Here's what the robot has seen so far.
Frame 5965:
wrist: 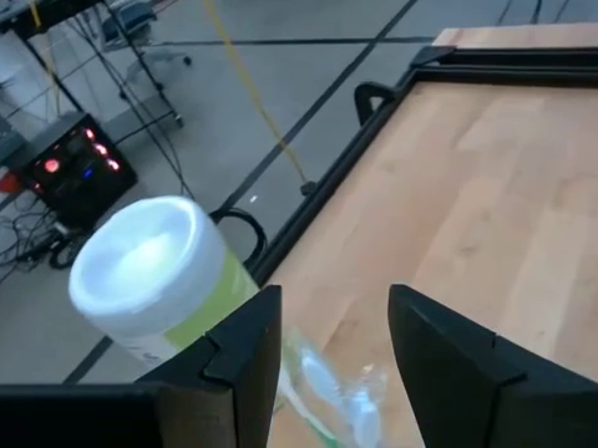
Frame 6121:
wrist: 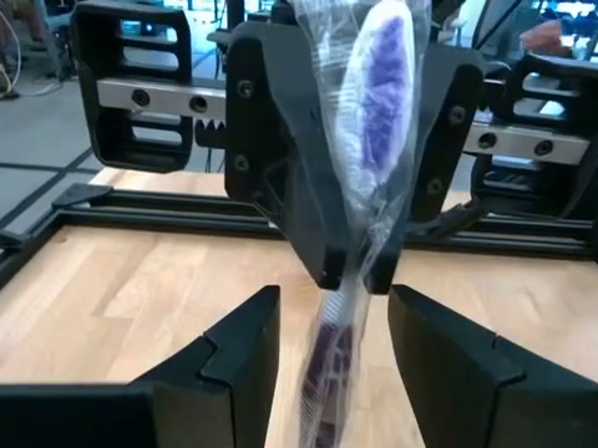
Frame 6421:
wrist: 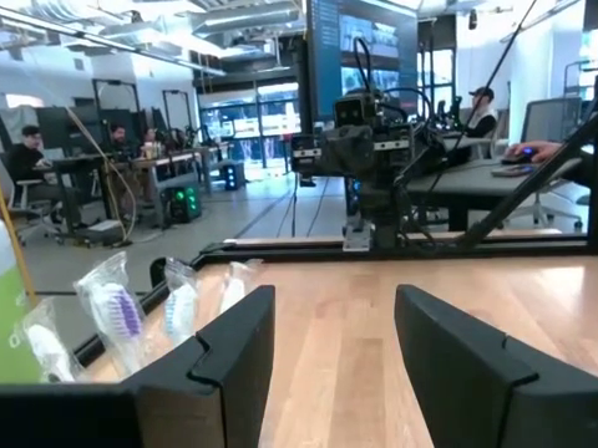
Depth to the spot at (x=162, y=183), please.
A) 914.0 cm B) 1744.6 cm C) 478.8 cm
C)
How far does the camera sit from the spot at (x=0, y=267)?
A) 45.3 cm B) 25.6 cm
B)
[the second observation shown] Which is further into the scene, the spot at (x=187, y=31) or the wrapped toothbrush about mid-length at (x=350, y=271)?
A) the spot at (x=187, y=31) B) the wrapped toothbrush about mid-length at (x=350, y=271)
A)
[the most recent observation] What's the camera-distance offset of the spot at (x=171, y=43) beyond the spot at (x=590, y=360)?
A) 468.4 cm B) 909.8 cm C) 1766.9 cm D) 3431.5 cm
A)
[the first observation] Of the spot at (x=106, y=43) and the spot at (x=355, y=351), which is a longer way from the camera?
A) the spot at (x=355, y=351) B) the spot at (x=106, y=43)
B)
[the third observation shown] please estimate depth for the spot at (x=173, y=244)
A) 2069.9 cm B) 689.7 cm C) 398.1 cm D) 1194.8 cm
C)
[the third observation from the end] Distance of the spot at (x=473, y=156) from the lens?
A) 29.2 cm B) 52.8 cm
B)
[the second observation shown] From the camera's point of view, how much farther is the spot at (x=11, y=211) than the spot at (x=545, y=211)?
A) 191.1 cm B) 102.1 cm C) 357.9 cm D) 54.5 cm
A)
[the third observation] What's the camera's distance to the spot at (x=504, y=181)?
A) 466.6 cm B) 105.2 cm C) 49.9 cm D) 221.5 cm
B)
